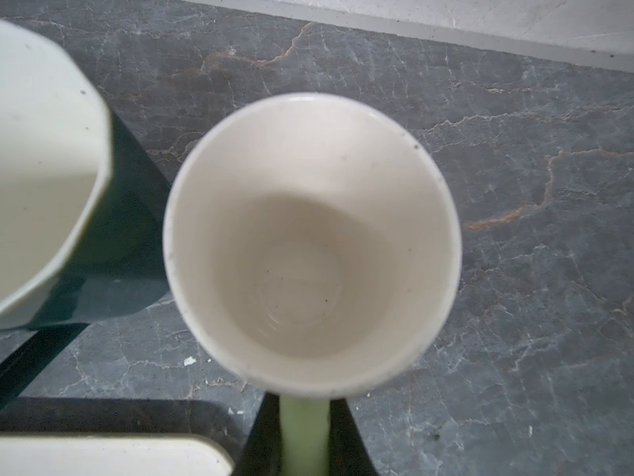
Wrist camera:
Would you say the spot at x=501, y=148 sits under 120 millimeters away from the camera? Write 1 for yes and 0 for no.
0
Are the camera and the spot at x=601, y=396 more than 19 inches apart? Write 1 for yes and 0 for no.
0
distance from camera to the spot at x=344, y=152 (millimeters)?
The camera is 96 millimeters from the spot at x=344, y=152.
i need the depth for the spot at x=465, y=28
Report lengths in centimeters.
I'd say 26.9 centimeters.
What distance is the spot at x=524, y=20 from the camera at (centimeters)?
Approximately 27.4 centimeters.
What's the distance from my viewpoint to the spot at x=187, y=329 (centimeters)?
That's 16.5 centimeters.
